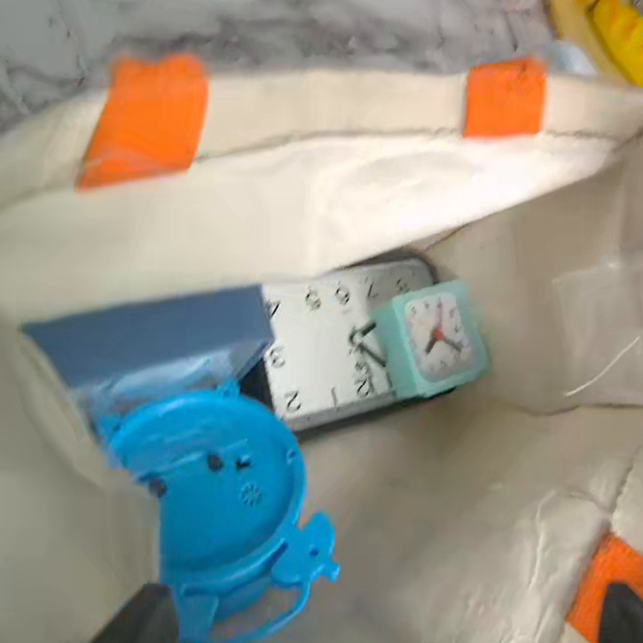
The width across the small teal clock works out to 65 mm.
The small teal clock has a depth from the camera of 382 mm.
